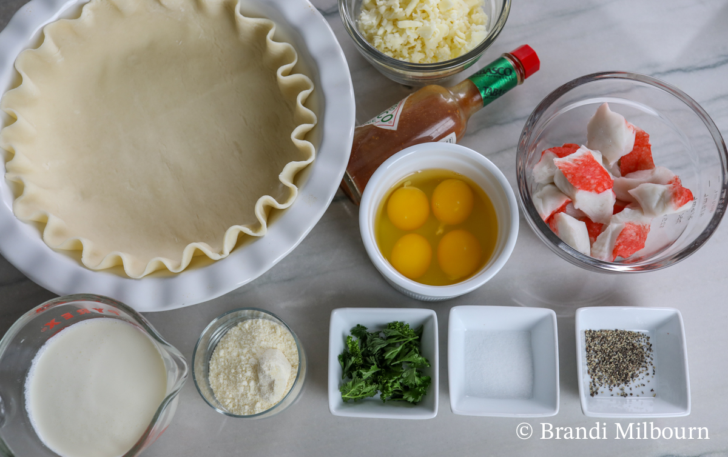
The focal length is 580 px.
1. Measure the width of the glass bowl of shredded cheese at x=249, y=365 from the image.
A. 79 mm B. 121 mm
A.
2. real length of the tabasco hot sauce bottle?
A. 167 mm B. 439 mm C. 712 mm D. 271 mm
A.
3. What does the tabasco hot sauce bottle measure across?
A. 28 mm B. 43 mm
B.
4. i wonder if the white square ceramic dish at x=372, y=323 is wider than 100 mm
A. No B. Yes
A.
5. How wide must the gripper open to fit around the white ramekin of raw eggs?
A. 436 mm B. 110 mm C. 55 mm D. 219 mm
B.
6. Let's figure out how wide the glass bowl at x=211, y=344 is.
A. 81 mm B. 13 mm C. 24 mm D. 44 mm
A.
